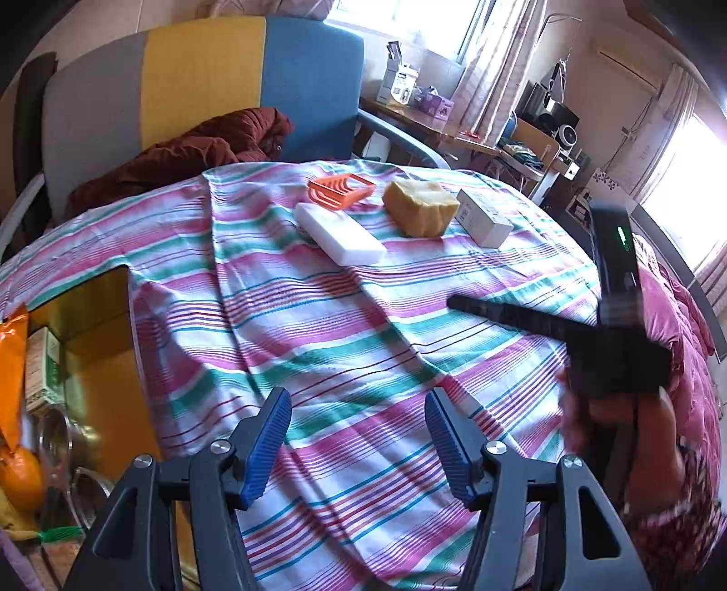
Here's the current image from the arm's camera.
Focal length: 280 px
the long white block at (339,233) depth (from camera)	26.0 cm
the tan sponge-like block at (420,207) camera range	31.3 cm
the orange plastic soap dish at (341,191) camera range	30.6 cm
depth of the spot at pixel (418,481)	16.3 cm
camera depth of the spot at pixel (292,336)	21.0 cm
